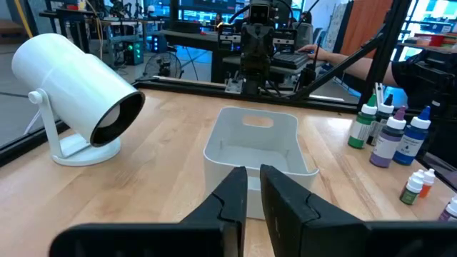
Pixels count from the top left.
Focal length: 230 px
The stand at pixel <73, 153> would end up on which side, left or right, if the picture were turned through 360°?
Left
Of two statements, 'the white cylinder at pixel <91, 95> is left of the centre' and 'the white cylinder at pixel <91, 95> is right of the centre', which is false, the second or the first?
The second
